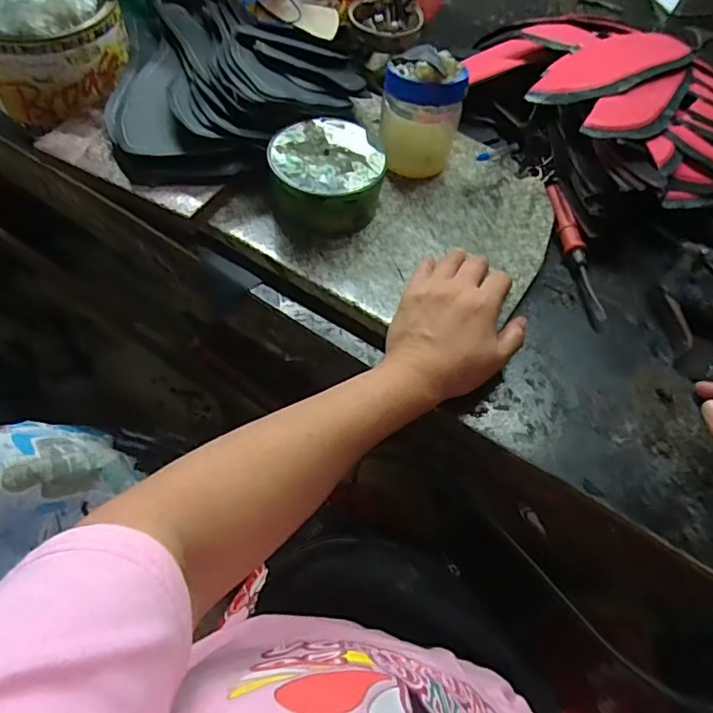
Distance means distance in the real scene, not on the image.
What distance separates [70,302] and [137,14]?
885mm

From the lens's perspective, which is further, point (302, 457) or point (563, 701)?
point (563, 701)

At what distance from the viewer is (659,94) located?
1.788ft

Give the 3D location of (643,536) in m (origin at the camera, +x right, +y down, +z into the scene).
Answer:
(0.206, 0.129, 0.394)

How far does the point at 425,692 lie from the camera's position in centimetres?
28.3

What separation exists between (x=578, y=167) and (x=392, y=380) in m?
0.323

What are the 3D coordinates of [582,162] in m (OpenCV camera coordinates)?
(0.224, -0.192, 0.545)

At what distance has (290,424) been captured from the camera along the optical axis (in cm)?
34.1

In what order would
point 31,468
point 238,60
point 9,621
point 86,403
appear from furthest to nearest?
point 86,403 → point 238,60 → point 31,468 → point 9,621

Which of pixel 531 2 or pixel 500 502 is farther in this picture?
pixel 531 2

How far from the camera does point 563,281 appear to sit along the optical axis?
0.520 meters

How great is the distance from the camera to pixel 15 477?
0.442m

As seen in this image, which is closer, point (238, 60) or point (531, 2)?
point (238, 60)

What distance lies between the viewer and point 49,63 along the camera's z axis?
508 millimetres

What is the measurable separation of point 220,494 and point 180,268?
0.320m

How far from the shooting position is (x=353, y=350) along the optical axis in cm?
46.4

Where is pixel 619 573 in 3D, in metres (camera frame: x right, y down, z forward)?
(0.222, 0.183, 0.464)

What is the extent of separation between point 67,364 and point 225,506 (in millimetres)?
1125

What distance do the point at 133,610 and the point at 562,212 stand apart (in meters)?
0.510

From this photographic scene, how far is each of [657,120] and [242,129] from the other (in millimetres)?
395

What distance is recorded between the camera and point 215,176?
0.497m

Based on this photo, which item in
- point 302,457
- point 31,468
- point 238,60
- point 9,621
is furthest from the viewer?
point 238,60

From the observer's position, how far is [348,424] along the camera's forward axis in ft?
1.160
